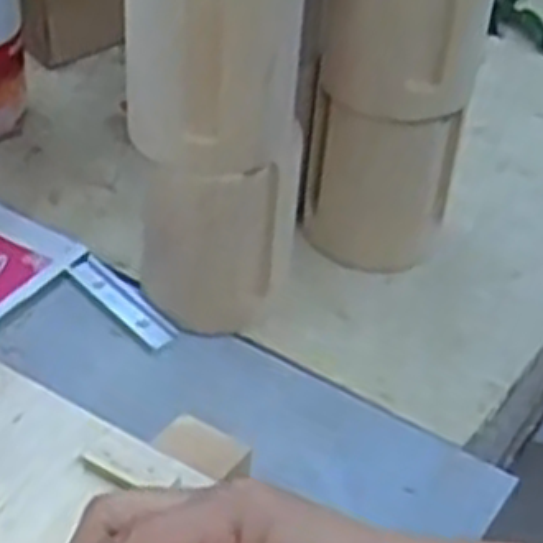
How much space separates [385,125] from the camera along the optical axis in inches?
23.08

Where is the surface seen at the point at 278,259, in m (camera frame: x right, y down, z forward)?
(0.004, -0.006, 0.600)

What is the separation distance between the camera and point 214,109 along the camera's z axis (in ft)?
1.686

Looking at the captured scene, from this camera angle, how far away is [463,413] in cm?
57.6

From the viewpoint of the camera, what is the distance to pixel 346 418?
0.558 metres

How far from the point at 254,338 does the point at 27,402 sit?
5.40 inches

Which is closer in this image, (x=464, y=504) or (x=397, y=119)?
(x=464, y=504)

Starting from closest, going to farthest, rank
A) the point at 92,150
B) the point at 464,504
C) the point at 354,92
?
the point at 464,504, the point at 354,92, the point at 92,150

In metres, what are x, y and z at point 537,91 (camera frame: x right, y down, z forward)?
(0.178, -0.122, 0.797)

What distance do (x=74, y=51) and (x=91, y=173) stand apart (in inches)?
5.06

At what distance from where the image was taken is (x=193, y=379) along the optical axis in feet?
1.882

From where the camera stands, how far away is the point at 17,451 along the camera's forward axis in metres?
0.482

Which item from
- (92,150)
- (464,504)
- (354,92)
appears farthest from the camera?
(92,150)

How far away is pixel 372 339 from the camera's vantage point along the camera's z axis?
0.602 m

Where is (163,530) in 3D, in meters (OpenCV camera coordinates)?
(-0.032, 0.076, 0.336)

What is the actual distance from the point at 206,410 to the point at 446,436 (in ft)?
0.381

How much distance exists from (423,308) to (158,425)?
15.5 cm

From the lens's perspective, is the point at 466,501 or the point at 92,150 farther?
the point at 92,150

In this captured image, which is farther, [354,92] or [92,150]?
[92,150]

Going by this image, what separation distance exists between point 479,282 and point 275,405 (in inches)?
5.81

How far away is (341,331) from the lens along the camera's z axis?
0.606 metres

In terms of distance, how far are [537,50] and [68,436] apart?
49.7 cm

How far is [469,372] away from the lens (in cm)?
59.7
